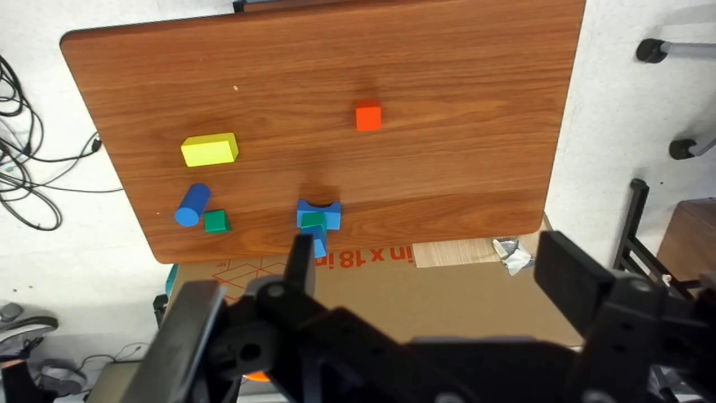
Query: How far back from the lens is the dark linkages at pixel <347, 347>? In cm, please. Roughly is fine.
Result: 9cm
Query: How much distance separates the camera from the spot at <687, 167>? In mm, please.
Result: 1410mm
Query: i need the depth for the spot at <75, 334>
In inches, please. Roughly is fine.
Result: 72in
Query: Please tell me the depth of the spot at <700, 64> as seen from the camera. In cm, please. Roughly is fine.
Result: 121cm
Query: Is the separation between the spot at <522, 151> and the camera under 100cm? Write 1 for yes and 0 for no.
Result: 1
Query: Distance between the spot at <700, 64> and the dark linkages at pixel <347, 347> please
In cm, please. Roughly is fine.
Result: 158cm
